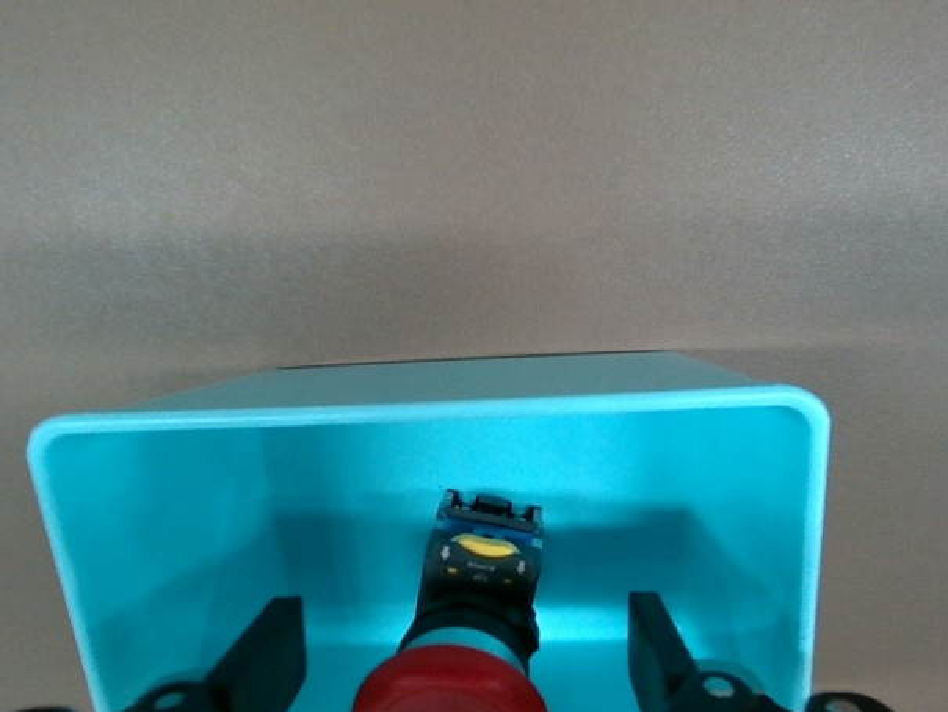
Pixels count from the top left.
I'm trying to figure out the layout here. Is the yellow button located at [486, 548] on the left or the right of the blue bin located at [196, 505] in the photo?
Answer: right
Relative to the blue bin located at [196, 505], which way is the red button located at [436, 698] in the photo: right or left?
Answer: right
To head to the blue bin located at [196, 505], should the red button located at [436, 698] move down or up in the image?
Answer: up
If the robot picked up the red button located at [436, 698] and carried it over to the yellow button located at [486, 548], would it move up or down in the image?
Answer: up
